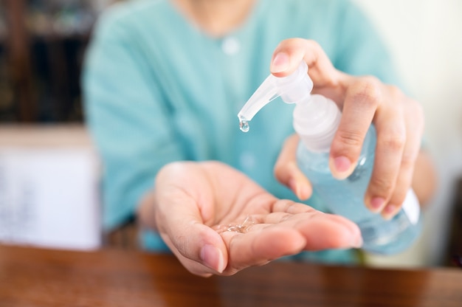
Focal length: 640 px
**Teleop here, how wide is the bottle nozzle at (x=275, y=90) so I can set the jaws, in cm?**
2.1 centimeters

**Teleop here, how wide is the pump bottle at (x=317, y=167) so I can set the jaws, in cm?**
5.9 centimeters

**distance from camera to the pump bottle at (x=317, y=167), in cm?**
46.0 centimeters

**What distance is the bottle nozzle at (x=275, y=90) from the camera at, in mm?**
411 millimeters

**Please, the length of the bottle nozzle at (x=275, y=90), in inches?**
2.1 inches

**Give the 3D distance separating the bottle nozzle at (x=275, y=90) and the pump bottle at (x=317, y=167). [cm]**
7.8 centimeters

